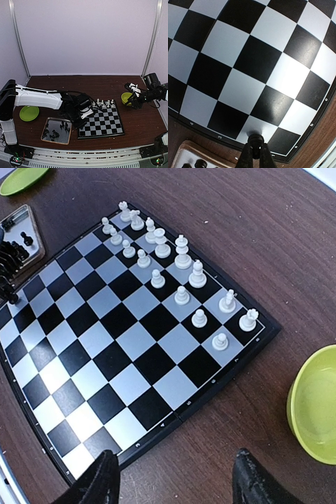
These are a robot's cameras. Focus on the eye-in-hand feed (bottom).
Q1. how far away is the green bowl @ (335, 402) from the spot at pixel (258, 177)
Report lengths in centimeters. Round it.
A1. About 38 centimeters

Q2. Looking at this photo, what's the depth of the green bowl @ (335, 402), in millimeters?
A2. About 207 millimeters

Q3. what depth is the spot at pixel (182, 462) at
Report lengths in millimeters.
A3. About 218 millimeters

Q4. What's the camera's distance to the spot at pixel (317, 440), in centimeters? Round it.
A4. About 20 centimeters

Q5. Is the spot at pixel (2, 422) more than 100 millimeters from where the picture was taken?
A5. Yes

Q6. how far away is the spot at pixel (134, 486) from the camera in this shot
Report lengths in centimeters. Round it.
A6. About 21 centimeters

